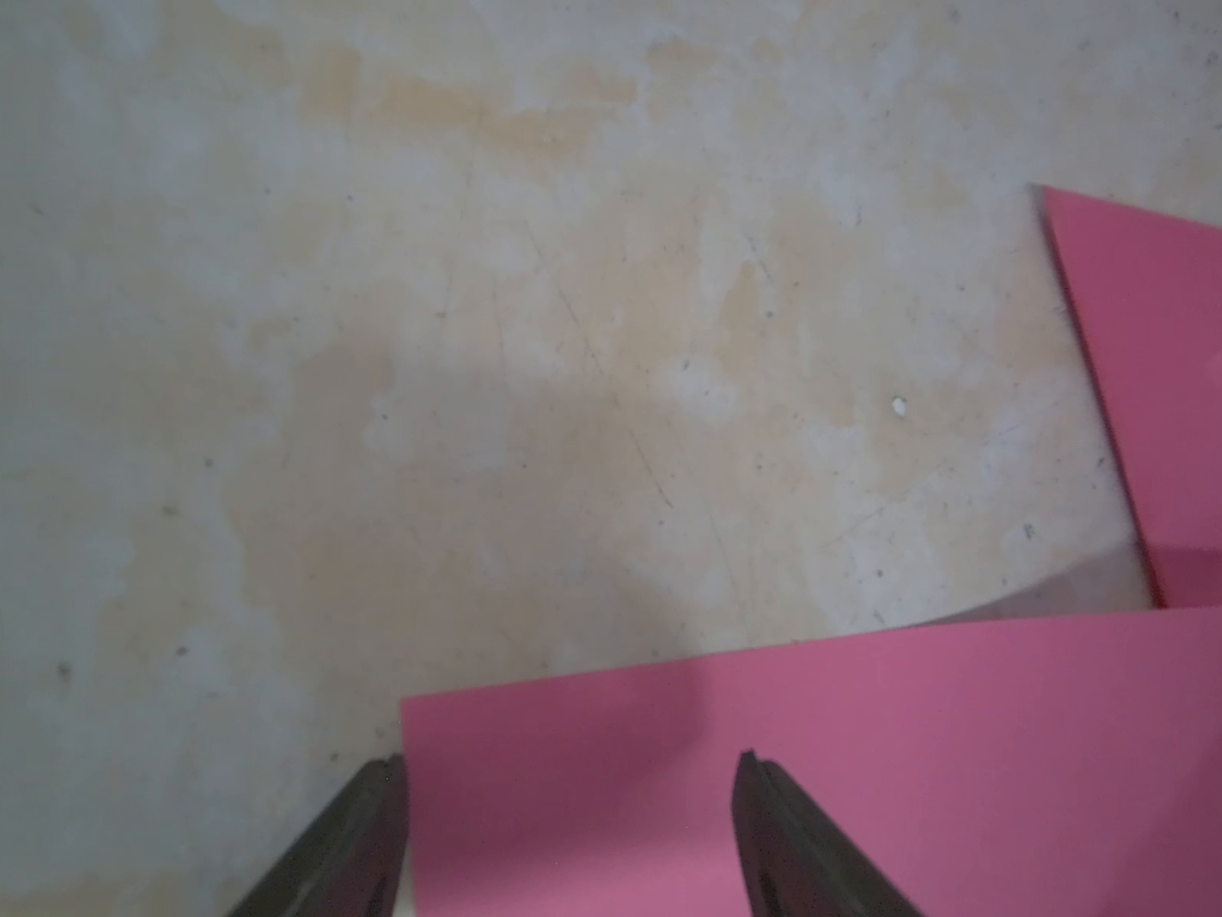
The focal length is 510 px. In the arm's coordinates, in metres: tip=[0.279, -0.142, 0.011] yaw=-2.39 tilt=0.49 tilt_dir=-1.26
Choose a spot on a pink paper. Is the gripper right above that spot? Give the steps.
Pink paper: pixel (1040, 766)
Where the gripper would land: (549, 761)
Error right in the image ≈ 0.117 m
Error up in the image ≈ -0.015 m
Image right, in the arm's axes = (cos(yaw), sin(yaw)) = (cos(-2.39), sin(-2.39)) = (-0.731, -0.683)
Image up, in the arm's axes = (-sin(yaw), cos(yaw)) = (0.683, -0.731)
Move = error right × image right + error up × image up = 0.117 × (-0.731, -0.683) + (-0.015) × (0.683, -0.731) = (-0.096, -0.069) m
Target = tip + move = (0.279, -0.142) + (-0.096, -0.069) = (0.183, -0.211) m
Distance to move = √((-0.096)² + (-0.069)²) = 0.118 m
Lined up (within 0.02 m)? 0.118 ≥ 0.02, so no
